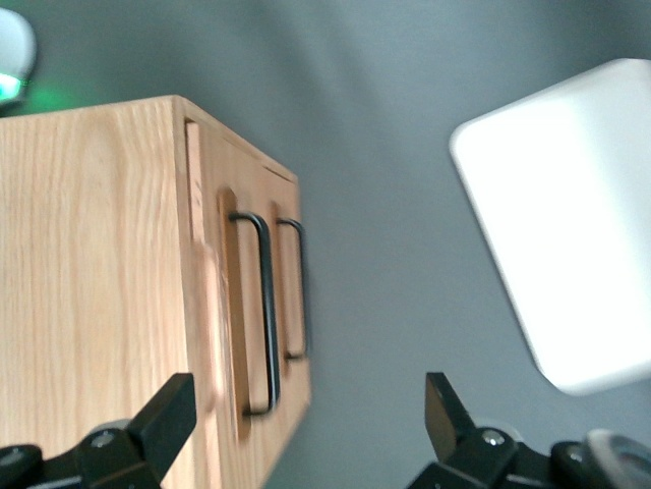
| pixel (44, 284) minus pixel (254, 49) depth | -12.2 in |
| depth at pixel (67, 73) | 26.1 in |
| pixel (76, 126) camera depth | 11.3 in |
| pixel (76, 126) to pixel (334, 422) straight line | 19.8 in |
